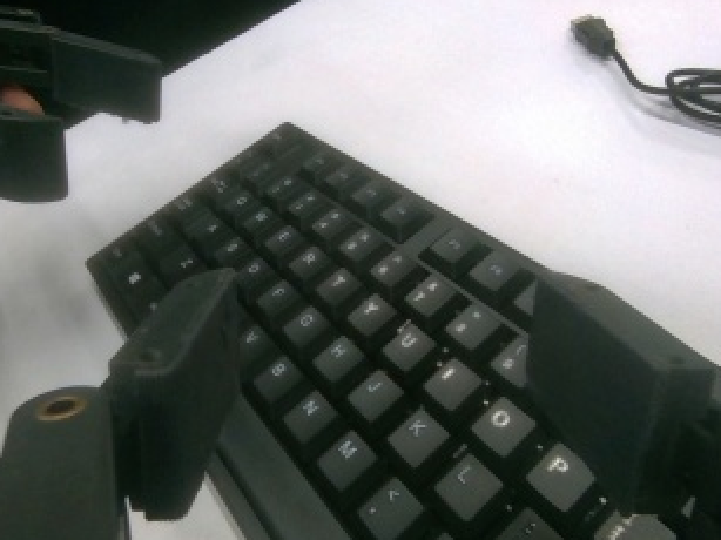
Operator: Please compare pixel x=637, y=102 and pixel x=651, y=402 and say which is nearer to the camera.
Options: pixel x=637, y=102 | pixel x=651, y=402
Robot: pixel x=651, y=402
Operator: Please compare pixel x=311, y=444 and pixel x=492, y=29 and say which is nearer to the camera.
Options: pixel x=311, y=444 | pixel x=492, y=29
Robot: pixel x=311, y=444
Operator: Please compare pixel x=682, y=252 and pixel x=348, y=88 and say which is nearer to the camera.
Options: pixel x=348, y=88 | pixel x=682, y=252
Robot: pixel x=682, y=252
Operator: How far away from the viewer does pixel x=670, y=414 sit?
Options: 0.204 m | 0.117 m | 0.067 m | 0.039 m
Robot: 0.067 m
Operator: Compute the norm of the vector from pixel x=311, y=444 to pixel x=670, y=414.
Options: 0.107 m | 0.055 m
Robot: 0.107 m
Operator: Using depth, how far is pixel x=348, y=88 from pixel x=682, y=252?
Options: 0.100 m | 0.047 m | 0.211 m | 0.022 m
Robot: 0.211 m
